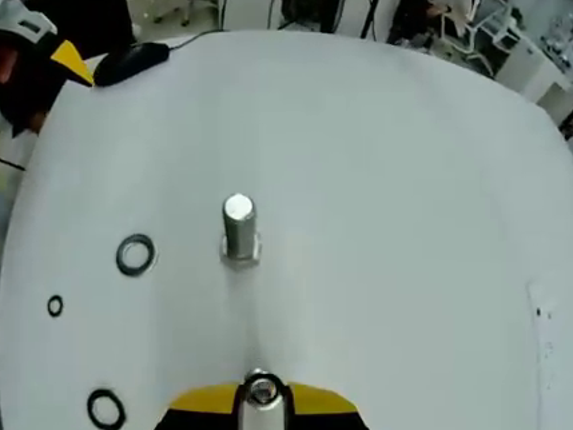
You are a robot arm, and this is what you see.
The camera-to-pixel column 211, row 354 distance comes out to 7 in.
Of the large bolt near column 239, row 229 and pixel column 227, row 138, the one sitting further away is pixel column 227, row 138.
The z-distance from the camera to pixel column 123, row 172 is 9 in.
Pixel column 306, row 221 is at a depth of 9 in.
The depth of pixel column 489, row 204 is 11 in.
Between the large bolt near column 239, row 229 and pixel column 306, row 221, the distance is 3 in.
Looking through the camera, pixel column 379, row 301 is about 8 in away.
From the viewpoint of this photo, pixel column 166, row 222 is 8 in away.
